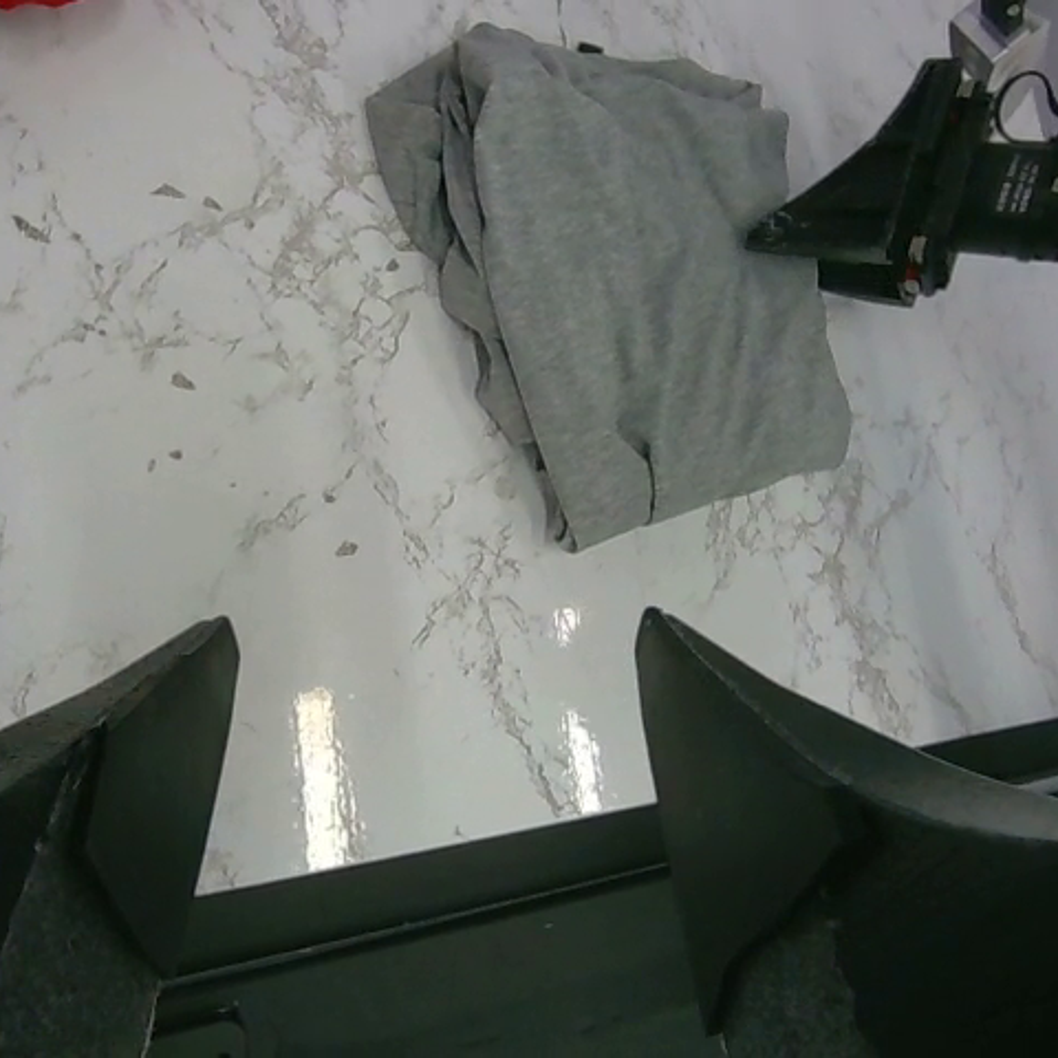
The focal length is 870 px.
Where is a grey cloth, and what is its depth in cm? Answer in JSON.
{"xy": [585, 192], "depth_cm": 43.9}
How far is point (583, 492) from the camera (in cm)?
43.4
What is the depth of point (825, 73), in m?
0.63
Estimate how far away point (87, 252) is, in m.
0.37
